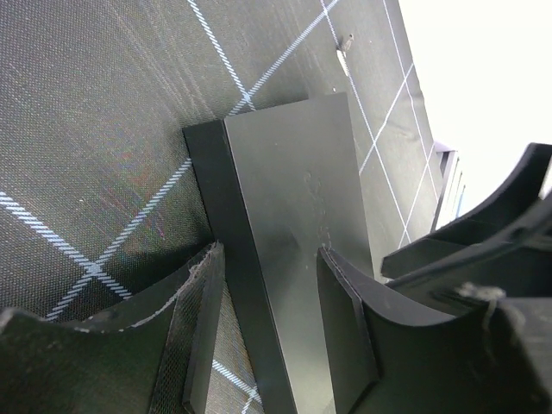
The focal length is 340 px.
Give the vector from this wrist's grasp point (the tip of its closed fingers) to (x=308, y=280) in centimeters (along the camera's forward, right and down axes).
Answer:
(1.8, 1.9, 1.7)

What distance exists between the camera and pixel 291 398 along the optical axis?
0.526ft

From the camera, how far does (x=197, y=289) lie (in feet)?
0.320

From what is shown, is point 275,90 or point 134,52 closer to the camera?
point 134,52

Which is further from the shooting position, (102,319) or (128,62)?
(128,62)

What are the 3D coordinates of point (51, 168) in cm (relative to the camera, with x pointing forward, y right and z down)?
(10.3, -6.9, -1.2)

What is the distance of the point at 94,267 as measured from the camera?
11.3cm

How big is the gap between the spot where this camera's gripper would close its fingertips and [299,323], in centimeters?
4.1

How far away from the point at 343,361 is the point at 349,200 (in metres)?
0.119

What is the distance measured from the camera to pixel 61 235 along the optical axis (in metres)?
0.106

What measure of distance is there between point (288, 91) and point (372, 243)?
14.9 cm

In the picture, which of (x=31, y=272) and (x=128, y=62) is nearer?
(x=31, y=272)

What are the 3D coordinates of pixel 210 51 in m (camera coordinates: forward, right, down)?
(0.149, -0.030, -0.070)

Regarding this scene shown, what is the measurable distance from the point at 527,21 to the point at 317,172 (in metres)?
0.327

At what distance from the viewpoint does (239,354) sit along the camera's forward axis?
16.7 centimetres

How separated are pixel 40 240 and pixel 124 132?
45 millimetres

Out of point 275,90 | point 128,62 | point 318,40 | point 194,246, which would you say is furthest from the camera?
point 318,40

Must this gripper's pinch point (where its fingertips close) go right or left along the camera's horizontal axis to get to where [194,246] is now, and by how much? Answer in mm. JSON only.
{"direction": "left", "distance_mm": 32}

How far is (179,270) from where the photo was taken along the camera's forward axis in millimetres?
107

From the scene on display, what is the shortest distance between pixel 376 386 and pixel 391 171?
266mm

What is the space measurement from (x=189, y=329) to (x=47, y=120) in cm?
7.6

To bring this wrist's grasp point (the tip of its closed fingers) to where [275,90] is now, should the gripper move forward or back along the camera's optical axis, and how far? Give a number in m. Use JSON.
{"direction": "forward", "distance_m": 0.034}

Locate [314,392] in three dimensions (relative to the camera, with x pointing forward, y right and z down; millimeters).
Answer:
(173, 19, 95)

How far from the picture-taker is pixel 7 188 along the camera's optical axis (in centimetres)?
9.5

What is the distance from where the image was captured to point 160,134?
13.1cm

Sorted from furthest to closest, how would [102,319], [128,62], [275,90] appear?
[275,90]
[128,62]
[102,319]

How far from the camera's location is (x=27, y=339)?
36 mm
